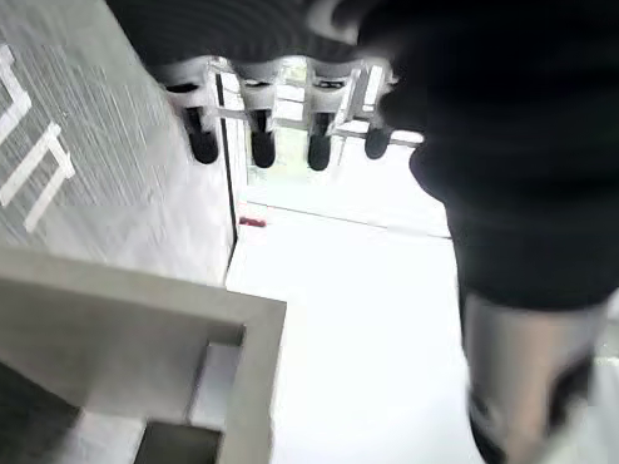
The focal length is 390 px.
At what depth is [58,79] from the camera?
993mm

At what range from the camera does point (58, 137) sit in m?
1.031

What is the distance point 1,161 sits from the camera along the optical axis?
867 mm

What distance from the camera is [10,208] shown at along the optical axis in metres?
0.911

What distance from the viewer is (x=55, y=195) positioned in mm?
1057

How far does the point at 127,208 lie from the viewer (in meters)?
1.456

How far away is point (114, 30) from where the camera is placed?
1196 millimetres

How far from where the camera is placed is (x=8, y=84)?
33.55 inches

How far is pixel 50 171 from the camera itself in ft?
3.342
